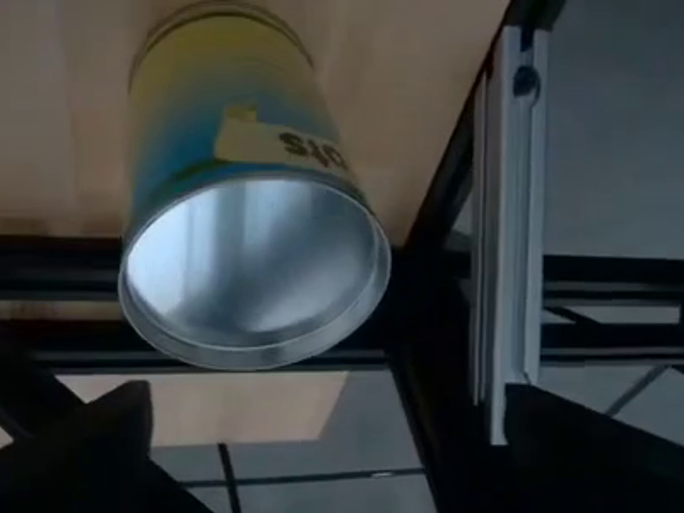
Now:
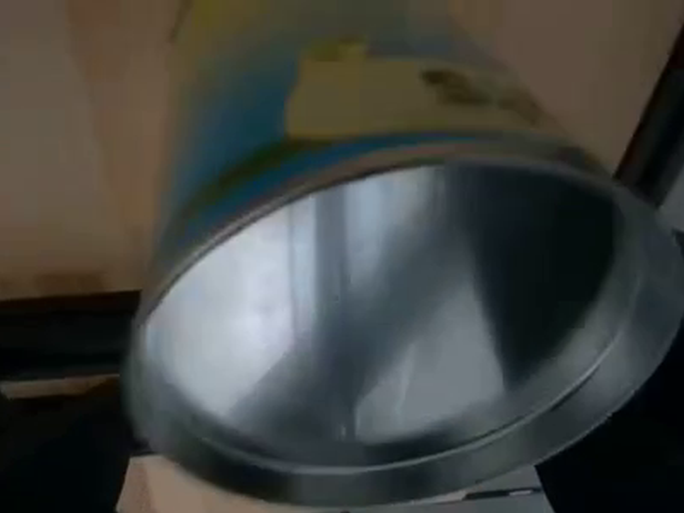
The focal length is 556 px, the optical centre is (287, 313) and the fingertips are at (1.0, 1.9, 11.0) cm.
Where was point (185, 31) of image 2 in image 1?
[147, 64]
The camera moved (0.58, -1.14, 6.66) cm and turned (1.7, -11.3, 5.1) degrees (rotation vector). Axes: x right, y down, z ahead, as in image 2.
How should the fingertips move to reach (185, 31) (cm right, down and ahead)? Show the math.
In image 1: (147, 64)
Lens distortion: small
With the camera's turn undone = (147, 64) rotated by (-1.7, 11.3, -5.1) degrees = (241, 99)
Shift in y = 99 - 31 = 68 px
Pixels from centre = 99 - 313 = -214 px
Depth = (focal length × move down - pixels from centre × move ahead) / shift = (556 × (-1.14) - (-214) × 6.66) / 68 = (-633.84 - (-1425.24)) / 68 = 791.4 / 68 = 11.6 cm
Right of the camera = (x - centre x) × depth / focal length = (185 - 287) × 11.6 / 556 = -2.1 cm
Down from the camera = (y - centre y) × depth / focal length = (31 - 313) × 11.6 / 556 = -5.9 cm
From the fingertips = (right, down, depth) - fingertips = (-2.1, -5.9, 11.6) - (1.0, 1.9, 11.0) = (-3.1, -7.8, 0.6) cm
Would the fingertips close on that exact spot? no
